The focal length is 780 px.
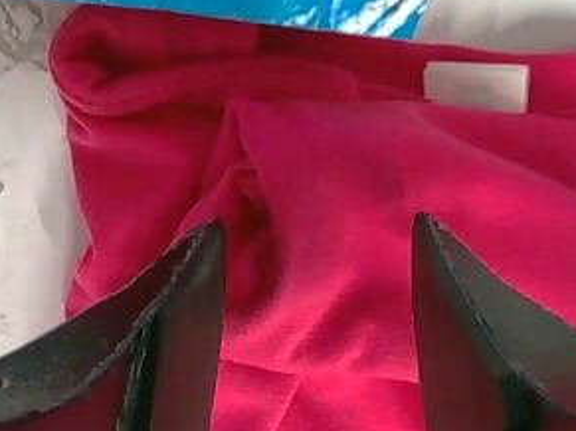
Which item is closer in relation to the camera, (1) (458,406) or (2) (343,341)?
(1) (458,406)

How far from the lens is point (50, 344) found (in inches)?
3.53

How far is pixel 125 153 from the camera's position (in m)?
0.165

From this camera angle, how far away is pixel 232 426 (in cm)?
17.9

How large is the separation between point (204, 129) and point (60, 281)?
0.059 metres

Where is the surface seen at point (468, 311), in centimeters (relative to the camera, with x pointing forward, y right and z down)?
(9.9, 2.3, 1.2)

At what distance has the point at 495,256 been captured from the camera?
0.164 m

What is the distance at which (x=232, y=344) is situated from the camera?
0.157 meters

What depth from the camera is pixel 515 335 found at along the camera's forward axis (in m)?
0.091

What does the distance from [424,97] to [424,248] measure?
0.071m

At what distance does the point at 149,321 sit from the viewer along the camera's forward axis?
0.096m

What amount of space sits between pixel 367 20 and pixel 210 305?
0.061 metres

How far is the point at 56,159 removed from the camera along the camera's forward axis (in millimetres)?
175

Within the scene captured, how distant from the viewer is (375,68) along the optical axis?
18.8 cm

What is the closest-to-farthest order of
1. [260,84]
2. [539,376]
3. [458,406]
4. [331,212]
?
[539,376], [458,406], [331,212], [260,84]

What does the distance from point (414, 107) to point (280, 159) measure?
4.3 cm

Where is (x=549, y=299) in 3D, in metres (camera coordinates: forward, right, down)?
(0.168, 0.057, 0.018)

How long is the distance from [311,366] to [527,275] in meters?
0.050

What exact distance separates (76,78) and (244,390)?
0.076m

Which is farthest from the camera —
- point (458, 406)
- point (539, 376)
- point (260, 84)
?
point (260, 84)

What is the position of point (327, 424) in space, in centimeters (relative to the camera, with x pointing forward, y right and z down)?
(20.1, 1.0, 5.2)

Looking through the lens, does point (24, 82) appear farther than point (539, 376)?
Yes
